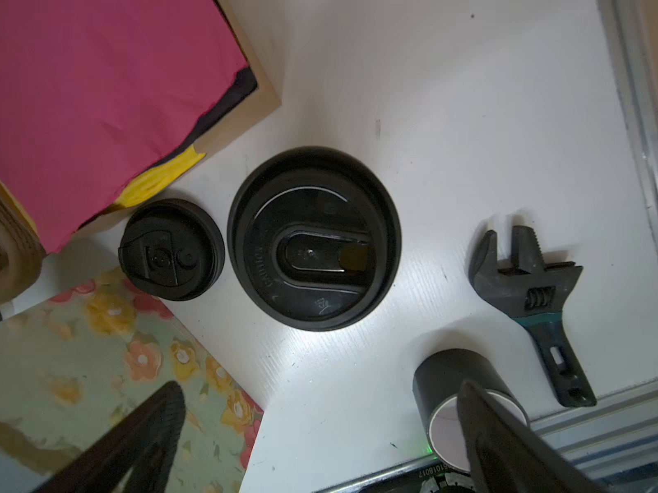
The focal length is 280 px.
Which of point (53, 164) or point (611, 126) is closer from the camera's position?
point (53, 164)

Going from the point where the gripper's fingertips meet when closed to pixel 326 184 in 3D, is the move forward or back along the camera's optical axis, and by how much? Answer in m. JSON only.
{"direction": "forward", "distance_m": 0.025}

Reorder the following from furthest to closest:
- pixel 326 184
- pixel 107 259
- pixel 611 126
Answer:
pixel 107 259 > pixel 611 126 > pixel 326 184

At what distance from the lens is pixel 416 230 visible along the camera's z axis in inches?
9.70

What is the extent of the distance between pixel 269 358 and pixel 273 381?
27mm

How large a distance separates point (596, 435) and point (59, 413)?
46.6cm

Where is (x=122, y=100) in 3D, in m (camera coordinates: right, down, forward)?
(-0.141, -0.093, 0.182)

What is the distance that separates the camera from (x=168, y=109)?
0.183m

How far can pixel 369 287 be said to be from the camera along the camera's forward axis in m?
0.130

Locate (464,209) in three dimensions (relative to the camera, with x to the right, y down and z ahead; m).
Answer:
(0.116, -0.030, 0.239)

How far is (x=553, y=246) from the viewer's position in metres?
0.245

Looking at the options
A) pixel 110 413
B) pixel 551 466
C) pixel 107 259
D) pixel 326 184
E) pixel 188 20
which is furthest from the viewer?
pixel 107 259

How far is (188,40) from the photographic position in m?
0.168

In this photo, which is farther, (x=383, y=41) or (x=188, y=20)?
(x=383, y=41)

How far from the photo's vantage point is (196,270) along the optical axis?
238mm

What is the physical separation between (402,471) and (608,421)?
21.3 centimetres

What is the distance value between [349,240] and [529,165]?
0.632ft

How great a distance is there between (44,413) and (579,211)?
403 mm

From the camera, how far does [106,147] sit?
188 millimetres

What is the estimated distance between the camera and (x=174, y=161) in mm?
200

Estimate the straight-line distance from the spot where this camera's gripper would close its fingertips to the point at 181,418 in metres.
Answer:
0.045

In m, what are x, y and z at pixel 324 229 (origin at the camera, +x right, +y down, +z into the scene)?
(-0.002, -0.007, 0.126)

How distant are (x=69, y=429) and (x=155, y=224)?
13.7cm

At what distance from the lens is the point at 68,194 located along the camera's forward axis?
19.4 centimetres

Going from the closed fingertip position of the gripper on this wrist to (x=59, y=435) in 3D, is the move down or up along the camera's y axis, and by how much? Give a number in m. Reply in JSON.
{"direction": "down", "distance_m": 0.056}

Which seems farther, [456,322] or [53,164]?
[456,322]

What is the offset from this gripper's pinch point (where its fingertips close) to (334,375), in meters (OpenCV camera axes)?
(0.009, 0.077, 0.196)
